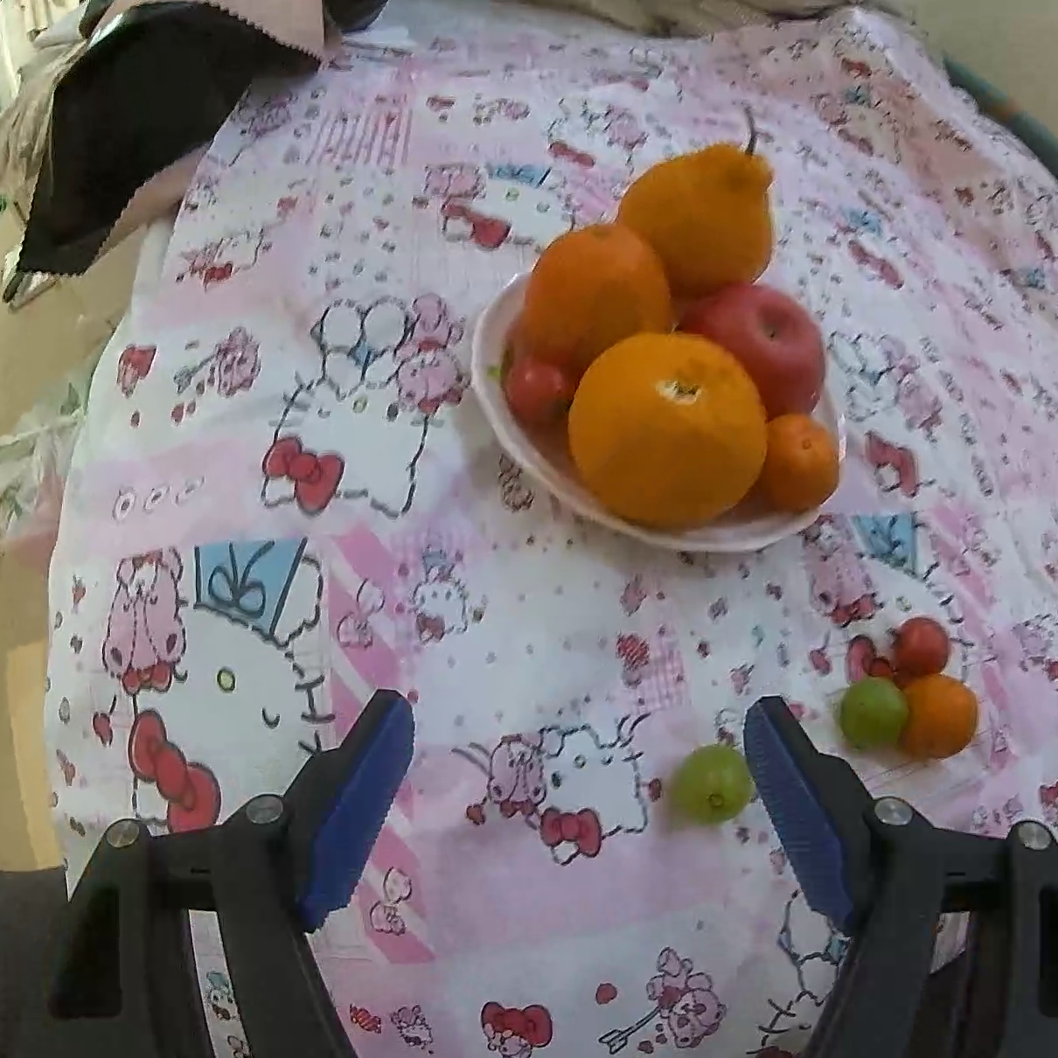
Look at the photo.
Question: Turning the camera which way, left or right, would succeed in moving the white bowl @ 750,526 toward the centre of the frame?
Answer: right

Question: If air were blown at the green fruit @ 712,787 from the photo's middle outward, which way would the green fruit @ 712,787 be pushed, left or right?
Answer: right

